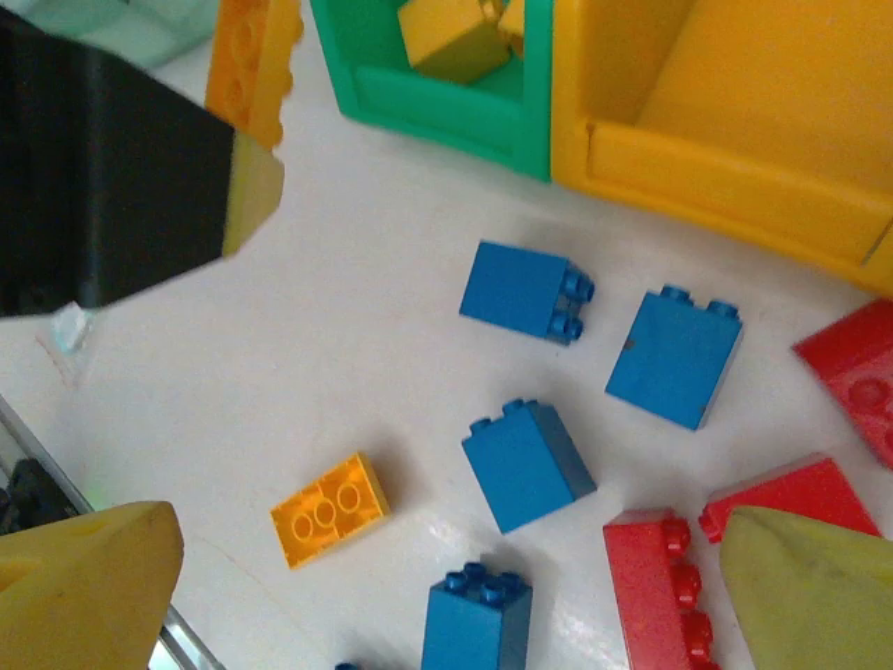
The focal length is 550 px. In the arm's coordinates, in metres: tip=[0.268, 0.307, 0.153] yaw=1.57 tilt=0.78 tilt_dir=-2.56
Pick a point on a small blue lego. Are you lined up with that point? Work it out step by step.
Small blue lego: at (677, 352)
Going straight down, the gripper lands at: (620, 471)
Gap right in the image ~ 0.026 m
Gap up in the image ~ 0.041 m
Image right, in the arm's axes = (cos(yaw), sin(yaw)) = (cos(1.57), sin(1.57)) = (0.001, 1.000)
Image up, in the arm's axes = (-sin(yaw), cos(yaw)) = (-1.000, 0.001)
Move = gap right * image right + gap up * image up = 0.026 * (0.001, 1.000) + 0.041 * (-1.000, 0.001) = (-0.041, 0.026) m
Goal = tip + move = (0.268, 0.307) + (-0.041, 0.026) = (0.227, 0.333) m
Length of the move = sqrt((-0.041)**2 + 0.026**2) = 0.049 m
Lined up (within 0.02 m)? 0.049 >= 0.02, so no
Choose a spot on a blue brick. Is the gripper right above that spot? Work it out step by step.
Blue brick: at (528, 466)
Going straight down, the gripper lands at: (620, 471)
Gap right in the image ~ -0.027 m
Gap up in the image ~ 0.002 m
Image right, in the arm's axes = (cos(yaw), sin(yaw)) = (cos(1.57), sin(1.57)) = (0.001, 1.000)
Image up, in the arm's axes = (-sin(yaw), cos(yaw)) = (-1.000, 0.001)
Move = gap right * image right + gap up * image up = -0.027 * (0.001, 1.000) + 0.002 * (-1.000, 0.001) = (-0.002, -0.027) m
Goal = tip + move = (0.268, 0.307) + (-0.002, -0.027) = (0.266, 0.280) m
Length of the move = sqrt((-0.002)**2 + (-0.027)**2) = 0.027 m
Lined up (within 0.02 m)? 0.027 >= 0.02, so no
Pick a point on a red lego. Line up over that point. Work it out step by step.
Red lego: at (667, 635)
Going straight down, the gripper lands at: (620, 471)
Gap right in the image ~ 0.019 m
Gap up in the image ~ -0.048 m
Image right, in the arm's axes = (cos(yaw), sin(yaw)) = (cos(1.57), sin(1.57)) = (0.001, 1.000)
Image up, in the arm's axes = (-sin(yaw), cos(yaw)) = (-1.000, 0.001)
Move = gap right * image right + gap up * image up = 0.019 * (0.001, 1.000) + (-0.048) * (-1.000, 0.001) = (0.048, 0.019) m
Goal = tip + move = (0.268, 0.307) + (0.048, 0.019) = (0.316, 0.326) m
Length of the move = sqrt(0.048**2 + 0.019**2) = 0.052 m
Lined up to begin with (within 0.02 m)? 0.052 >= 0.02, so no
